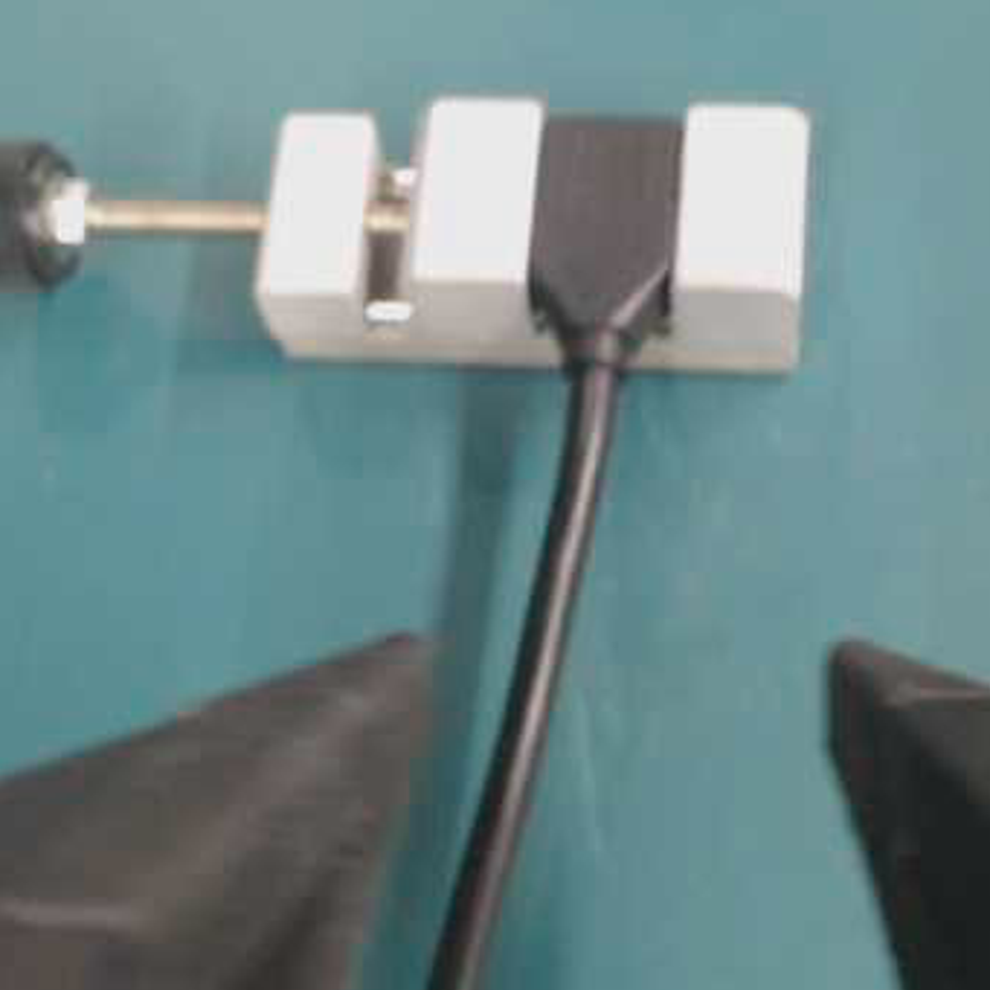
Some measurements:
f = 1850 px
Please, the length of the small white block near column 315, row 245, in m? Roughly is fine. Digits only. 0.03
